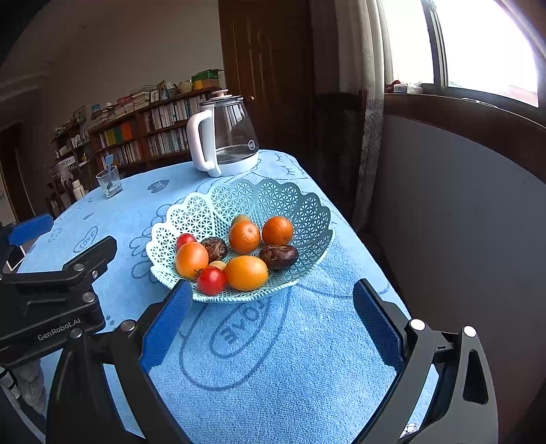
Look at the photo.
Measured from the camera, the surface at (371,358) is 0.132 metres away.
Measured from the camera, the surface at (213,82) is 1.449 metres away.
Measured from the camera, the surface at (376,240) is 1.067 metres away.
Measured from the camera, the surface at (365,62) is 0.703 metres away.
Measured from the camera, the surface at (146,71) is 1.370 metres away.
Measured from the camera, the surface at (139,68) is 1.342 metres away.
